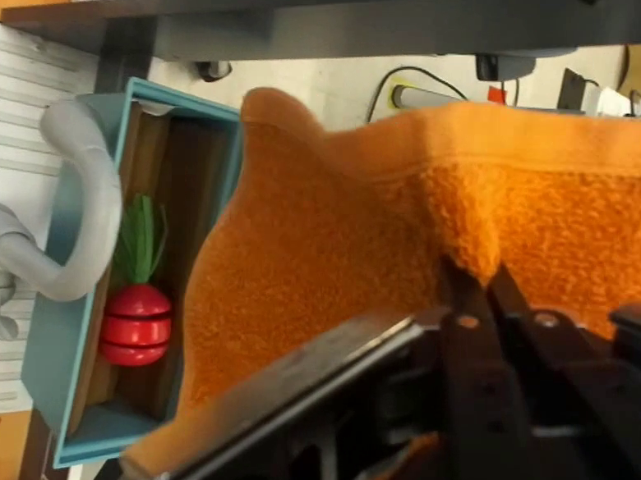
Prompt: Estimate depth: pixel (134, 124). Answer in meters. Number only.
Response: 0.407

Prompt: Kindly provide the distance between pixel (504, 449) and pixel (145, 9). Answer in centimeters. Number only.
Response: 31.2

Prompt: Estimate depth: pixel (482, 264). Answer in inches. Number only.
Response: 5.9

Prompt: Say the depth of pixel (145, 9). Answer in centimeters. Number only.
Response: 32.7

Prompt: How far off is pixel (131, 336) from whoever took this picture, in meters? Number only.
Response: 0.424

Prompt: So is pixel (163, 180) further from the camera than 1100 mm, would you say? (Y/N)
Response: N.

